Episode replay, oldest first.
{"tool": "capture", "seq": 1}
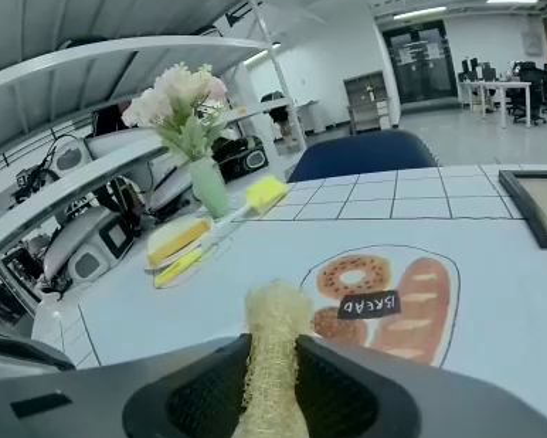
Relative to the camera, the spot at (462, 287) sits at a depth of 5.0 in.
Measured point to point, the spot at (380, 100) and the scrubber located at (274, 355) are 197.3 in apart.
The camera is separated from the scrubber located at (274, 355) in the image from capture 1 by 3.6 in.
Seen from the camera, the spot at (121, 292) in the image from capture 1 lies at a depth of 12.1 in.
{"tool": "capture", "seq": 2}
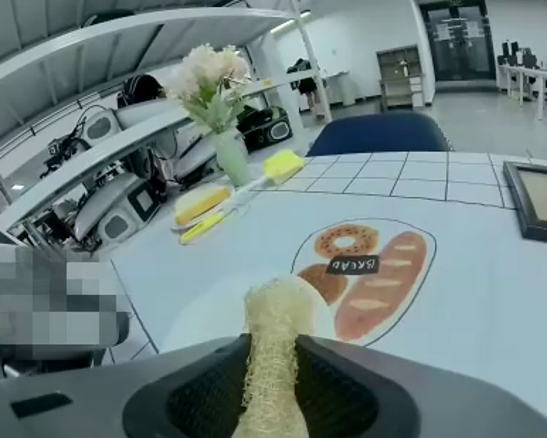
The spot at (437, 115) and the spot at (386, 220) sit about 162.2 in from each other.
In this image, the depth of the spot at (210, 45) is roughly 47.0 in.
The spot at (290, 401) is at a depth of 3.4 in.
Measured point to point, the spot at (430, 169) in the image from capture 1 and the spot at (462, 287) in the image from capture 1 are 10.0 in apart.
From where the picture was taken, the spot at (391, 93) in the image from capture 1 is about 144.8 in away.
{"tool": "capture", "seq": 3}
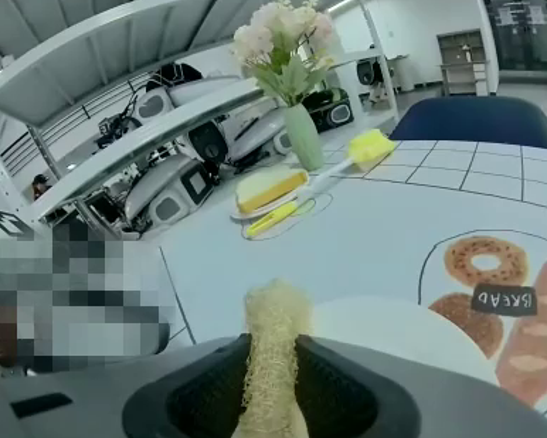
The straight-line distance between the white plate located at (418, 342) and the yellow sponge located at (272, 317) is 3.5 in.
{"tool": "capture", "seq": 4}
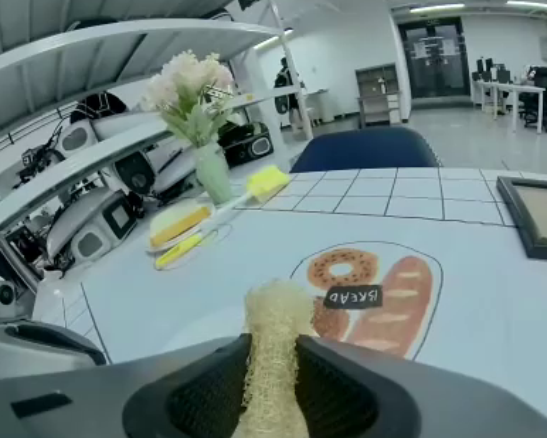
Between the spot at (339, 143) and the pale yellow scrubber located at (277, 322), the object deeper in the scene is the spot at (339, 143).
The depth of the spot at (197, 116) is 13.6 in.
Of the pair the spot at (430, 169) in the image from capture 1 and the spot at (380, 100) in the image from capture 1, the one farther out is the spot at (380, 100) in the image from capture 1.
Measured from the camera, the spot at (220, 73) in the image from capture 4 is 12.4 in away.
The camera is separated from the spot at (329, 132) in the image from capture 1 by 177.5 in.
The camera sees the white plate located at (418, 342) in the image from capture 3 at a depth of 3.9 in.
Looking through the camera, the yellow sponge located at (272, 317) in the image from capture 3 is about 3.9 in away.
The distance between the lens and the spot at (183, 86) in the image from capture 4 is 11.5 in.
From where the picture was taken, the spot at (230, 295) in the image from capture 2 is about 8.0 in away.
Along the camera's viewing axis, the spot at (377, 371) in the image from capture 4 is 2.3 in out.
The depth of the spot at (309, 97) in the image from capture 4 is 175.2 in.
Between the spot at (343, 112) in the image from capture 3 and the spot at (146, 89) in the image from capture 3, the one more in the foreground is the spot at (146, 89) in the image from capture 3.
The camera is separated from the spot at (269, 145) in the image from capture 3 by 42.7 in.
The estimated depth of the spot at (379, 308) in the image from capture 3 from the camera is 5.0 in.
